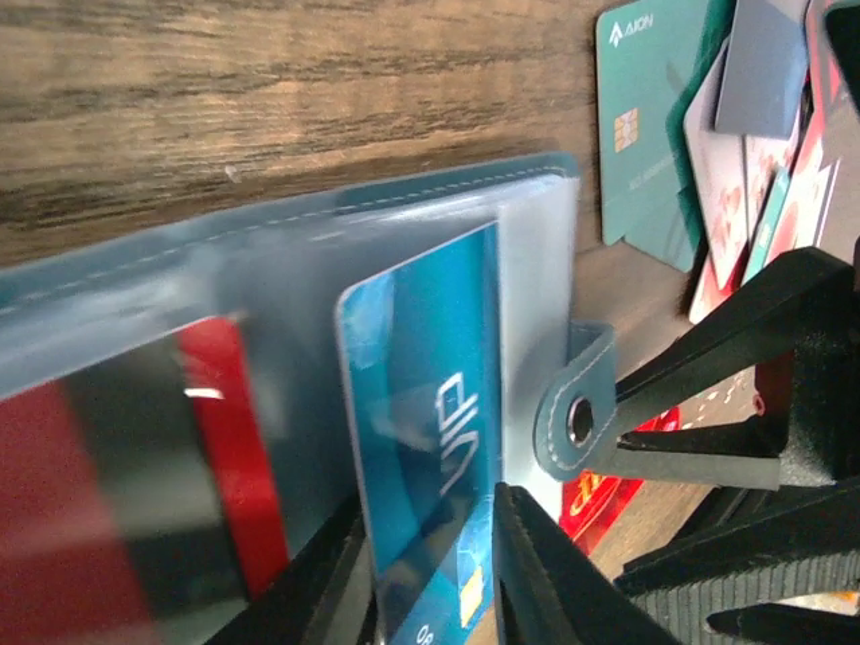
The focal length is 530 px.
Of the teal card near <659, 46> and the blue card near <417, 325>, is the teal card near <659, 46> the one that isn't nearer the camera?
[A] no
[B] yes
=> B
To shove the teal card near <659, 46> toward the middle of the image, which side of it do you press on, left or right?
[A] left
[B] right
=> B
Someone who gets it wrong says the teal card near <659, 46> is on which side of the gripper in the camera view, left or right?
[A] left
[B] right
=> A
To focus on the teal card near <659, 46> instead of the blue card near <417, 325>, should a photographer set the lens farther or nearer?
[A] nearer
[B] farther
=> B
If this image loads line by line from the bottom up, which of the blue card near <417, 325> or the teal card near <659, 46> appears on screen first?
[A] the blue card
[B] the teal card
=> A
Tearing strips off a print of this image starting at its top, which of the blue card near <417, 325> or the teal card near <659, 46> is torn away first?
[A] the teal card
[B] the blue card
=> A
